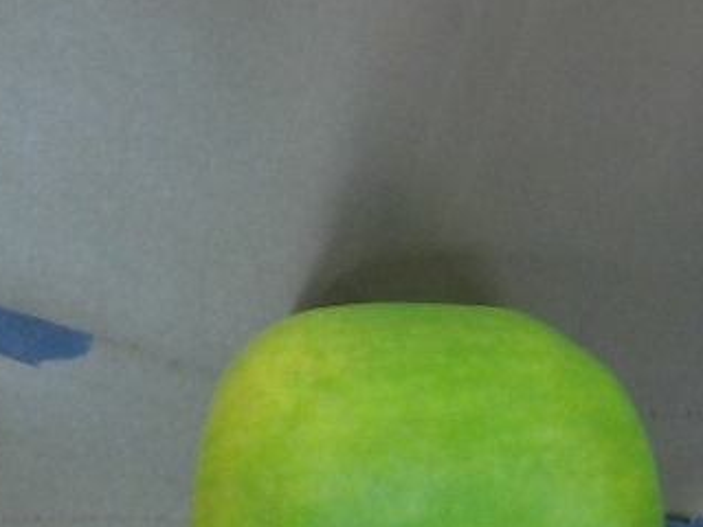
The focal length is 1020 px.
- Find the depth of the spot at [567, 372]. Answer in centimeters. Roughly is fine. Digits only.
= 15
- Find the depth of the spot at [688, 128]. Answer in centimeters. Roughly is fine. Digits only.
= 19
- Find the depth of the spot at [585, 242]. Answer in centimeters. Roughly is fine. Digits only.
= 19
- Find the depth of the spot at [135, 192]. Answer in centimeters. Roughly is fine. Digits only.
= 19
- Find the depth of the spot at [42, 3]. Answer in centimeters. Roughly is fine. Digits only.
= 18
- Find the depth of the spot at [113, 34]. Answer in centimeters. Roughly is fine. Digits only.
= 19
